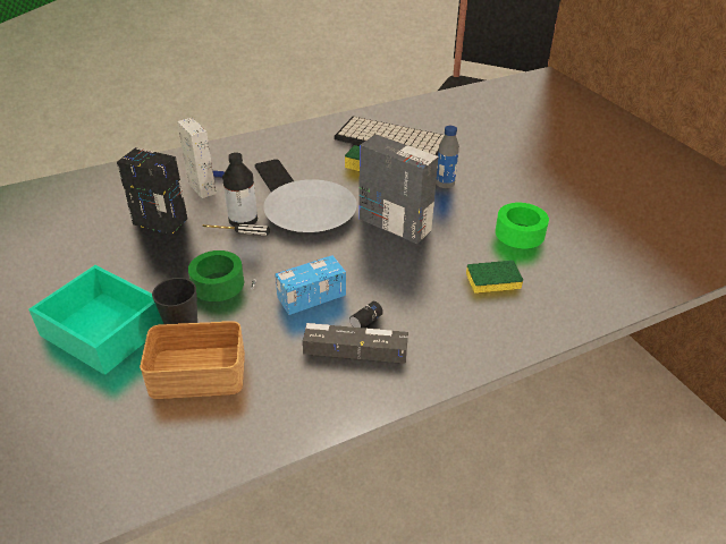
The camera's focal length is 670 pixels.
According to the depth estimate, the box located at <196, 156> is 5.2 feet from the camera.
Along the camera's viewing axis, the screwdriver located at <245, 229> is 5.0 feet out.
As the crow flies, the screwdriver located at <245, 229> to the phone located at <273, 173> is 0.8 feet.
